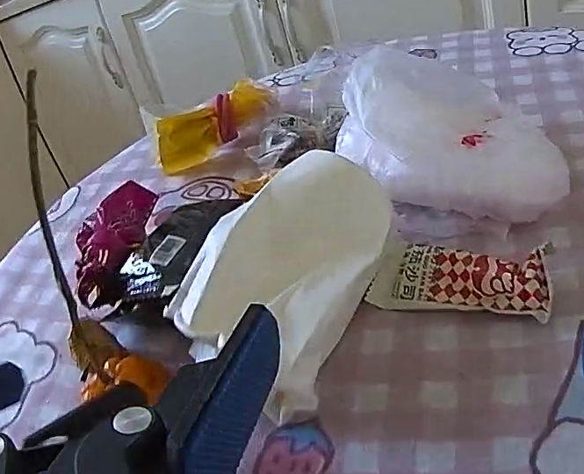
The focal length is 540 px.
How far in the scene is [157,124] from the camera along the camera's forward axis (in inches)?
12.50

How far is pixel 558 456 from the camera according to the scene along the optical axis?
142mm

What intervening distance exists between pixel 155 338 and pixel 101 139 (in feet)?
3.716

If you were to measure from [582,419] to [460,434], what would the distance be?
40mm

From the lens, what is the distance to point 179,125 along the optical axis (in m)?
0.322

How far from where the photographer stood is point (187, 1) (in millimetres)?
905

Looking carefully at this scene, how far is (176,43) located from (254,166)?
2.498 feet

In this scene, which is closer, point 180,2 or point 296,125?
point 296,125

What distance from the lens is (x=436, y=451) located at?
159mm

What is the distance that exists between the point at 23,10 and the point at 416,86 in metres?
1.181

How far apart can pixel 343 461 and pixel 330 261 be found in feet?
0.226

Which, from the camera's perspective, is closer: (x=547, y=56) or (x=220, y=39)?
(x=547, y=56)

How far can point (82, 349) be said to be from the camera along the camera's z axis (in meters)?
0.226

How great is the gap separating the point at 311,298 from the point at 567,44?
279mm

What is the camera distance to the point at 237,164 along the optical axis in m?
0.329

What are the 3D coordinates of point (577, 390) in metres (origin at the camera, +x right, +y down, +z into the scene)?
(0.090, 0.053, 0.155)

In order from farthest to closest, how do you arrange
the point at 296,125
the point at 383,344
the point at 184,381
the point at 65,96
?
the point at 65,96 → the point at 296,125 → the point at 383,344 → the point at 184,381

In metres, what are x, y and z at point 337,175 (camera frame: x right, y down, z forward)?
(0.017, -0.023, 0.199)

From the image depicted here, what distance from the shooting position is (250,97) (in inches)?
12.98

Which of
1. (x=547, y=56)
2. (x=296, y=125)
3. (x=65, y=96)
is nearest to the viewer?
(x=296, y=125)

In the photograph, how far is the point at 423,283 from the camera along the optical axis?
21.0 cm

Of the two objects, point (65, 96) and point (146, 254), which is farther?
point (65, 96)

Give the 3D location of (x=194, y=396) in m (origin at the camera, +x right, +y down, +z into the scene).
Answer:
(-0.018, 0.027, 0.090)
